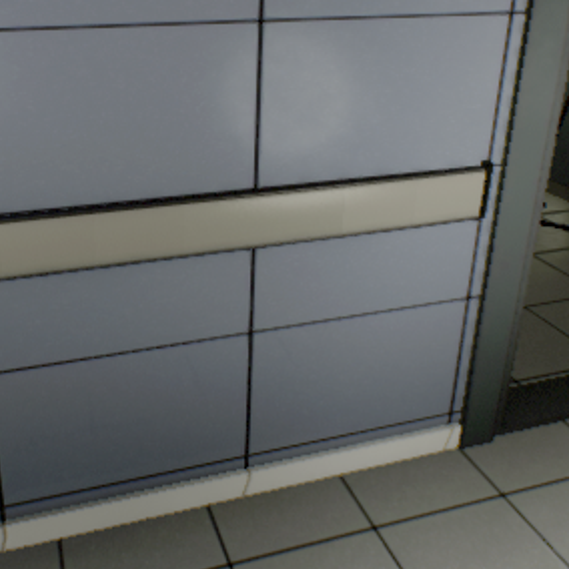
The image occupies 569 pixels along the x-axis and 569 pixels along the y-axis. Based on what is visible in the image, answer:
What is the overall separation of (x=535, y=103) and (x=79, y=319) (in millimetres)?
1573

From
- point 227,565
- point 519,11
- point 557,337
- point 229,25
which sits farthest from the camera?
point 557,337

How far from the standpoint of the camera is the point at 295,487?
8.13 ft

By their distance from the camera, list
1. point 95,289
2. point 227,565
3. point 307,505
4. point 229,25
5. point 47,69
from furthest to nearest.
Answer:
point 307,505, point 227,565, point 95,289, point 229,25, point 47,69

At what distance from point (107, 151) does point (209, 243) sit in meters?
0.40

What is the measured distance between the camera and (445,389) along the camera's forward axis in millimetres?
2610

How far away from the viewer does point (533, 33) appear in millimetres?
1994

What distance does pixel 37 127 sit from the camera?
1539 millimetres

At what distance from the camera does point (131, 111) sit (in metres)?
1.62

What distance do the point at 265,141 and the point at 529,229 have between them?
3.43ft

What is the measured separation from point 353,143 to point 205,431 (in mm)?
1065

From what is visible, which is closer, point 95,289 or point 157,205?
point 157,205

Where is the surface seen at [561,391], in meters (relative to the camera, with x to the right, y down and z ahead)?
(1.13, 0.41, 3.07)

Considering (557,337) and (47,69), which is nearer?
(47,69)

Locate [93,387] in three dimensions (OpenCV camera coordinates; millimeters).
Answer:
(-593, 307, 1985)

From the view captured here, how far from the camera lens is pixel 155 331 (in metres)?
1.98

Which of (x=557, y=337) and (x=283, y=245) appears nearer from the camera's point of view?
(x=283, y=245)

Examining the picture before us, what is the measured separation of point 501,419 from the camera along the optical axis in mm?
2801

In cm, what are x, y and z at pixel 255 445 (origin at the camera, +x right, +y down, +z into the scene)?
(-12, 53, 236)

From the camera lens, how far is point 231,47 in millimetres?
1652

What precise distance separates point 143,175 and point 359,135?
2.21 ft

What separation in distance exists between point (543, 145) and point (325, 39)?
88 cm

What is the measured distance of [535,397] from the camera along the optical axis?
302cm
